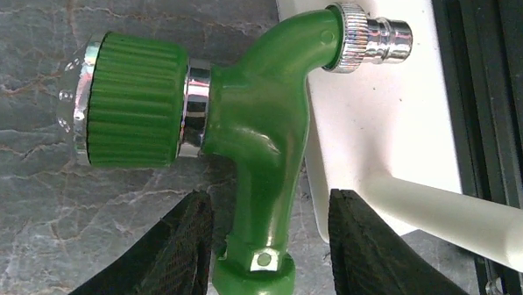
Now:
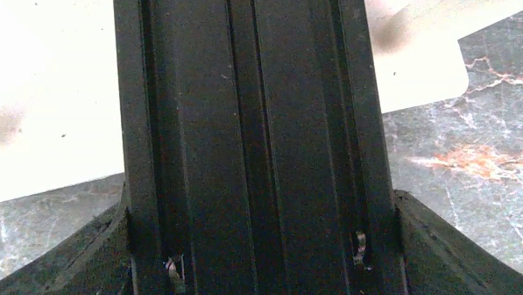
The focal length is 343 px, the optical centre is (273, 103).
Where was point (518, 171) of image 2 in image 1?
out of view
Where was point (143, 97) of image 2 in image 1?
[517, 162]
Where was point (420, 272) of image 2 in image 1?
on the gripper
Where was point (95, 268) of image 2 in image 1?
on the gripper
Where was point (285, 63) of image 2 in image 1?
out of view
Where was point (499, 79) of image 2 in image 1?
out of view
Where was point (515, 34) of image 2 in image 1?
out of view
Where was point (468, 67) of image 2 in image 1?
out of view
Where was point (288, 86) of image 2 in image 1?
out of view
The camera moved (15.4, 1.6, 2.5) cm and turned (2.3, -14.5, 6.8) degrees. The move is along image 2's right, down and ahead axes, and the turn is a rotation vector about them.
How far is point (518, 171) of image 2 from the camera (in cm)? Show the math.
Match in image 1: out of view, so can't triangulate
Estimated depth: about 11.4 cm
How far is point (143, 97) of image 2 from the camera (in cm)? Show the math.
Match in image 1: (517, 162)
Lens distortion: small
Corrected for the turn = (517, 162) rotated by (-2.3, 14.5, -6.8) degrees = (692, 151)
Parallax in x = 692 - 143 = 549 px
Pixels from centre = 692 - 273 = 419 px
Depth = (focal length * move right - pixels from centre * move ahead) / parallax = (343 * 15.4 - 419 * 2.5) / 549 = (5282.2 - 1047.5) / 549 = 4234.7 / 549 = 7.7 cm
